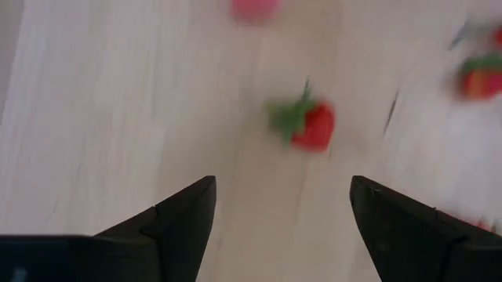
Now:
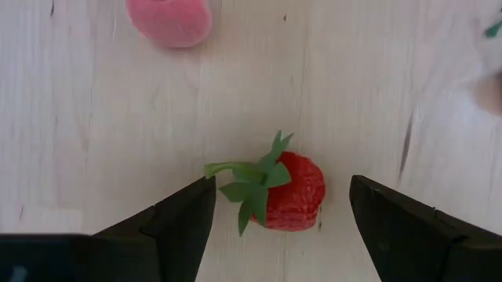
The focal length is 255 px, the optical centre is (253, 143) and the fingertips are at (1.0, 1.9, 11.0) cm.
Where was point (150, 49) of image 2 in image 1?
[229, 21]
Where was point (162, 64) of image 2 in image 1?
[235, 33]
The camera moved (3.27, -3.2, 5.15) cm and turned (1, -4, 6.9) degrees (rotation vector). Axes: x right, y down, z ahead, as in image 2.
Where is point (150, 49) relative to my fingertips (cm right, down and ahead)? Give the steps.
Match in image 1: (229, 21)
Lens distortion: small
Corrected for the turn = (229, 21) rotated by (-1, 4, -6.9) degrees = (233, 30)
Parallax in x = 233 - 150 = 83 px
Pixels from centre = 233 - 253 = -20 px
Depth = (focal length × move right - pixels from centre × move ahead) / parallax = (255 × 3.27 - (-20) × 5.15) / 83 = (833.85 - (-103)) / 83 = 936.85 / 83 = 11.3 cm
Right of the camera = (x - centre x) × depth / focal length = (150 - 253) × 11.3 / 255 = -4.6 cm
Down from the camera = (y - centre y) × depth / focal length = (49 - 143) × 11.3 / 255 = -4.2 cm
From the fingertips = (right, down, depth) - fingertips = (-4.6, -4.2, 11.3) - (1.0, 1.9, 11.0) = (-5.6, -6.1, 0.3) cm
Would closing now pinch that exact spot? no
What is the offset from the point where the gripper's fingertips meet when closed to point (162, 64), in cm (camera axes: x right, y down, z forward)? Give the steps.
Match in image 1: (235, 33)
Lens distortion: small
Corrected for the turn = (235, 33) rotated by (-1, 4, -6.9) degrees = (240, 41)
Parallax in x = 240 - 162 = 78 px
Pixels from centre = 240 - 253 = -13 px
Depth = (focal length × move right - pixels from centre × move ahead) / parallax = (255 × 3.27 - (-13) × 5.15) / 78 = (833.85 - (-66.95)) / 78 = 900.8 / 78 = 11.5 cm
Right of the camera = (x - centre x) × depth / focal length = (162 - 253) × 11.5 / 255 = -4.1 cm
Down from the camera = (y - centre y) × depth / focal length = (64 - 143) × 11.5 / 255 = -3.6 cm
From the fingertips = (right, down, depth) - fingertips = (-4.1, -3.6, 11.5) - (1.0, 1.9, 11.0) = (-5.1, -5.5, 0.5) cm
Would closing now pinch that exact spot? no
